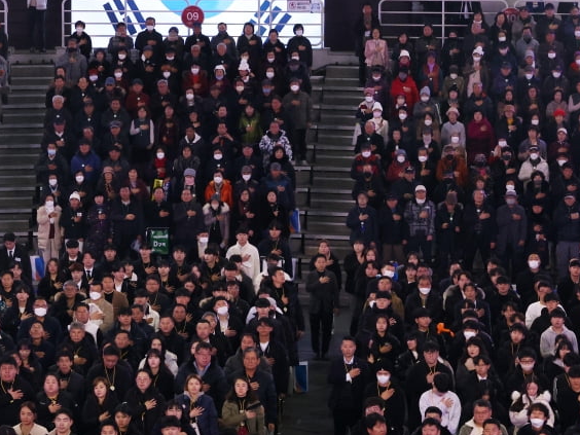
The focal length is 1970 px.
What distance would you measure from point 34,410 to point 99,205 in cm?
834

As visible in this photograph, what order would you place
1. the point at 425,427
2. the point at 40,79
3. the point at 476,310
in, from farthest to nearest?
the point at 40,79, the point at 476,310, the point at 425,427

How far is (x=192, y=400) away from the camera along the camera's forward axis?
17.9 meters

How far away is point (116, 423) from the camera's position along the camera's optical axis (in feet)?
57.4

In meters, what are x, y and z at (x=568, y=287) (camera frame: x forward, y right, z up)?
(23.51, 3.30, -0.83)

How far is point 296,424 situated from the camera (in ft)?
70.7

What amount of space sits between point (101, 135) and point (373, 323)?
27.3 feet

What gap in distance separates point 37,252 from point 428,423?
11125mm

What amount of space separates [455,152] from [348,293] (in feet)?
9.76

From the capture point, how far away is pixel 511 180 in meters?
26.5

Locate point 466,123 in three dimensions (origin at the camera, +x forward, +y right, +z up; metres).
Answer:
(28.39, 2.52, 1.34)

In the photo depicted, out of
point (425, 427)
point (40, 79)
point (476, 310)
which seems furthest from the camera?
point (40, 79)

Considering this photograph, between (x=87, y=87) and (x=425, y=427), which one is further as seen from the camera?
(x=87, y=87)

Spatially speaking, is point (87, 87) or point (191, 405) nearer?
point (191, 405)

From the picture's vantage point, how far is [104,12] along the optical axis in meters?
33.7

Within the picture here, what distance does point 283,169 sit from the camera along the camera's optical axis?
26.9 meters

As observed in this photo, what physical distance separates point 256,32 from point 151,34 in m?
3.14

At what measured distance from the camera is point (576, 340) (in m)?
21.2

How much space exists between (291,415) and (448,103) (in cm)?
859

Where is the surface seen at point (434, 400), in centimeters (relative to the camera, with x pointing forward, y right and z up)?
(1875, 137, -174)

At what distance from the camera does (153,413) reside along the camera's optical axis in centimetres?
1806

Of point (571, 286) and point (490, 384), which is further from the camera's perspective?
point (571, 286)

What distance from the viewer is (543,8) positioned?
3319 centimetres
